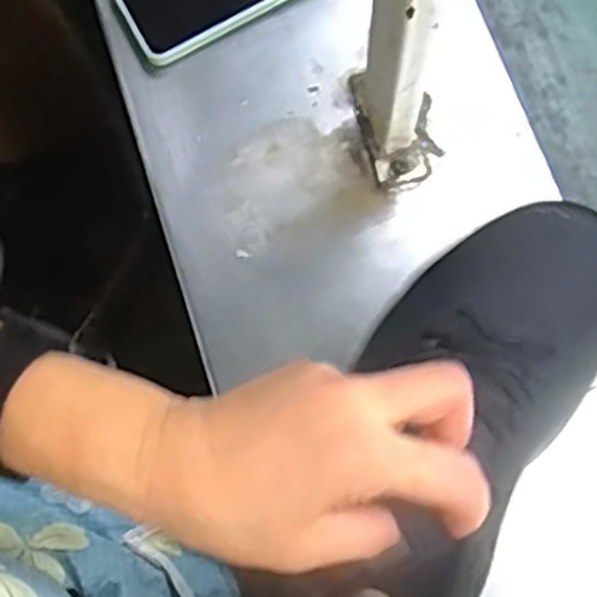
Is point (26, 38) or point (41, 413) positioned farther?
point (26, 38)

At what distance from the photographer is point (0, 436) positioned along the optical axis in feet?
0.901

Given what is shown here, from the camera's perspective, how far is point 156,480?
0.875 feet

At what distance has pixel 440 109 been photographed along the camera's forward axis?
511 mm

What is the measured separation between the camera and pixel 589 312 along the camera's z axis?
0.387 m

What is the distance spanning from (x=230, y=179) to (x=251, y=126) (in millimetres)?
39

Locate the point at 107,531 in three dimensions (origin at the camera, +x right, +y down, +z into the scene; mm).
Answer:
(-111, 134, 444)

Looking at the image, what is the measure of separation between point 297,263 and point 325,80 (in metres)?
0.124

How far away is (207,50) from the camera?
0.536m

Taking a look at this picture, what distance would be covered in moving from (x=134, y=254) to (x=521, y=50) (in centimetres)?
33.4

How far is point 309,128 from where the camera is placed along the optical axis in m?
0.515

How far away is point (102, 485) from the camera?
0.886 ft

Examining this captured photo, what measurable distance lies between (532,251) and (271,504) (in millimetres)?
210

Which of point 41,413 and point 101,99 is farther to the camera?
point 101,99

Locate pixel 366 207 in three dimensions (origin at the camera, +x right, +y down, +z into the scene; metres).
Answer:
(0.042, -0.056, 0.500)

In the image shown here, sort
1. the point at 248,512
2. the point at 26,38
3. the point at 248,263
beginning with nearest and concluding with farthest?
the point at 248,512, the point at 248,263, the point at 26,38

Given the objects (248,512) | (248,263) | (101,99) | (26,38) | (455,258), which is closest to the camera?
(248,512)

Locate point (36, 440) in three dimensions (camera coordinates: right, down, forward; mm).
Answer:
(-91, 49, 269)

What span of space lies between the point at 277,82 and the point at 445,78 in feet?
0.353

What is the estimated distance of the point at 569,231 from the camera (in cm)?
41.0

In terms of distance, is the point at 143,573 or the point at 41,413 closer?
the point at 41,413

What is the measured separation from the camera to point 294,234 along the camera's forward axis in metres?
0.496

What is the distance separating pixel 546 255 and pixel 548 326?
0.135 ft
